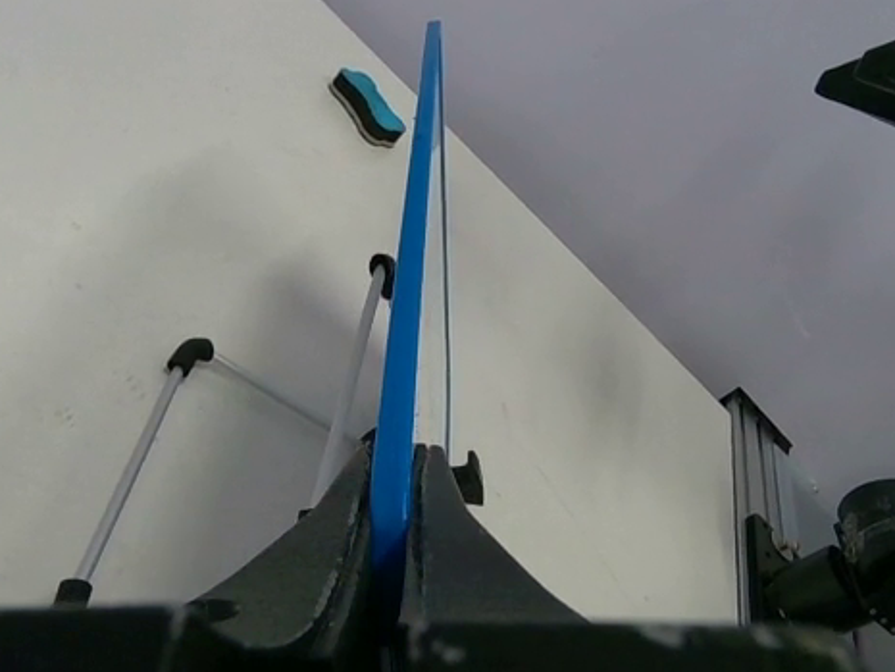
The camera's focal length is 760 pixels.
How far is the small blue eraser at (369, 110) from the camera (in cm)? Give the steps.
True span ≈ 7.3 cm
Endpoints: (341, 72), (393, 144)
Apparent span = √((393 − 341)² + (144 − 72)²) = 89 px
Depth = focal length × true span ÷ apparent span = 760 × 7.3 ÷ 89 = 62.3 cm
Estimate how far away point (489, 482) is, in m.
0.456
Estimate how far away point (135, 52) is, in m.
0.474
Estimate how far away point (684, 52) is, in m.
0.717
